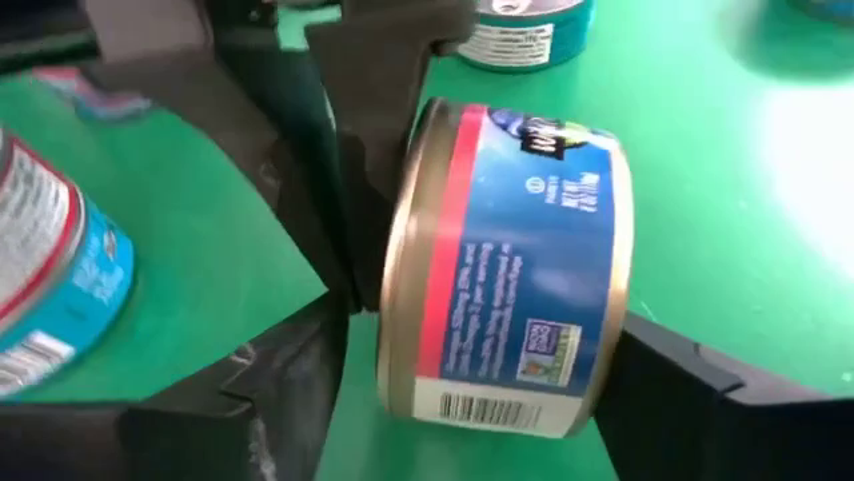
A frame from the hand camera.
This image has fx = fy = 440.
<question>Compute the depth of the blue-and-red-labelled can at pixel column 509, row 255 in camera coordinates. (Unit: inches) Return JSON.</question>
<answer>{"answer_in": 3.0}</answer>
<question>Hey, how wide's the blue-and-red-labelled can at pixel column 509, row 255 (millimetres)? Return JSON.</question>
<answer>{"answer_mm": 44}</answer>
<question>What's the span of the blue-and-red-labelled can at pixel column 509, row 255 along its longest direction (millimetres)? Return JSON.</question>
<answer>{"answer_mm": 67}</answer>
